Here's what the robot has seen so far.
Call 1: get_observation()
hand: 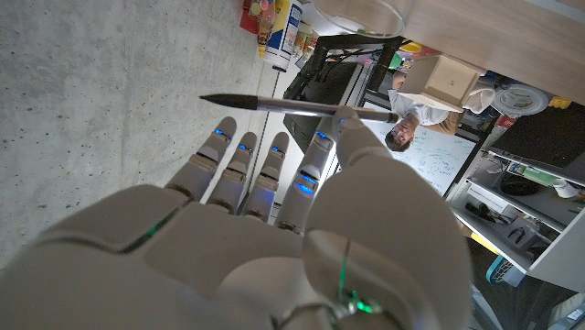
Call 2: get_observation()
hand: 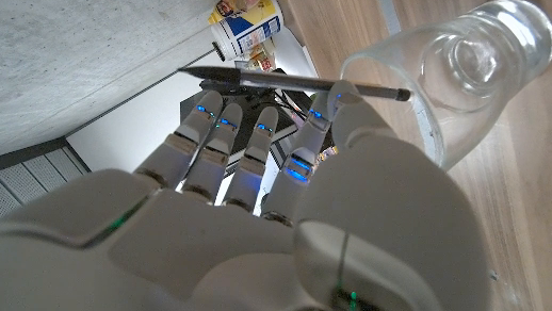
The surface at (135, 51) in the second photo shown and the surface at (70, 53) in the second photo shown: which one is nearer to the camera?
surface at (70, 53) in the second photo shown
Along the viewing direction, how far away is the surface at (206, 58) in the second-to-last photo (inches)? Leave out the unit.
26.8
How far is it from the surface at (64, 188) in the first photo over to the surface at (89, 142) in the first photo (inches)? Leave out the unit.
3.3
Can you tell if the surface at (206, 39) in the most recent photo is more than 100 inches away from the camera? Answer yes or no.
no
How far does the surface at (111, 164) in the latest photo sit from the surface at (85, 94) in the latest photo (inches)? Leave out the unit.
42.8
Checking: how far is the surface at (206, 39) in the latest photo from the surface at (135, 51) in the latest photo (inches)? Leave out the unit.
23.9
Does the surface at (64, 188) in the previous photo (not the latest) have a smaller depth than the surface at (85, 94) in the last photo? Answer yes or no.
yes
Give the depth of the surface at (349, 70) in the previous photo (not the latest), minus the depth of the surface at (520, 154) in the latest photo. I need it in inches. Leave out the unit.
20.5
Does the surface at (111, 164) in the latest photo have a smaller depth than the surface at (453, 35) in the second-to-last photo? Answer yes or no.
no
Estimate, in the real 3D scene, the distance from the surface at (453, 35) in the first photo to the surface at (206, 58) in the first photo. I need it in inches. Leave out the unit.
26.5
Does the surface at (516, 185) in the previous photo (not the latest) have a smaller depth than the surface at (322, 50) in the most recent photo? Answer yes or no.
no
